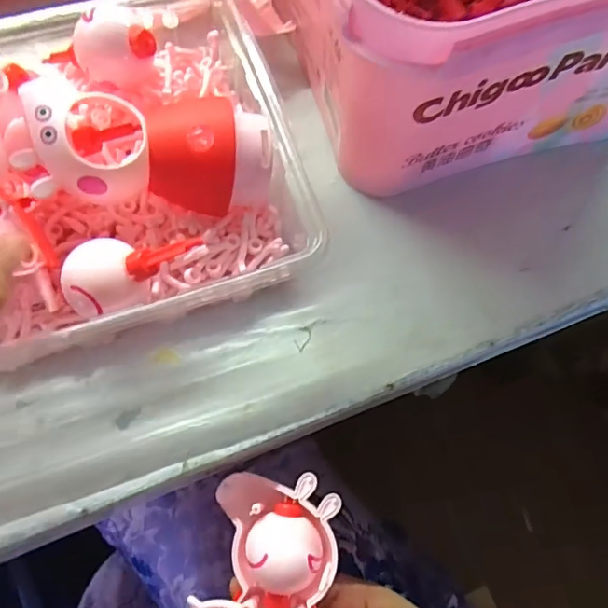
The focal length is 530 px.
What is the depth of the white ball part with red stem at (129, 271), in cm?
22.6
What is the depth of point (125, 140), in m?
0.209
